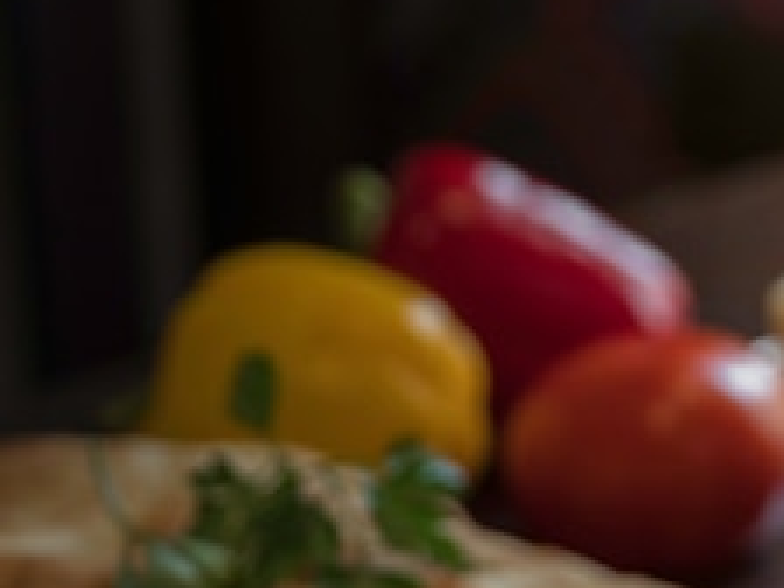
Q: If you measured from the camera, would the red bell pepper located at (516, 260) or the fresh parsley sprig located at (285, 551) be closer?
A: fresh parsley sprig
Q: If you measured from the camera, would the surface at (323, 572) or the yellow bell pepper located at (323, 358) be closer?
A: surface at (323, 572)
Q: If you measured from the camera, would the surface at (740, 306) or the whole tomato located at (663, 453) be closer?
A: whole tomato located at (663, 453)
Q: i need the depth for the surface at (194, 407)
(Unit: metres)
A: 1.33
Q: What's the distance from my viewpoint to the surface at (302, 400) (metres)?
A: 1.31
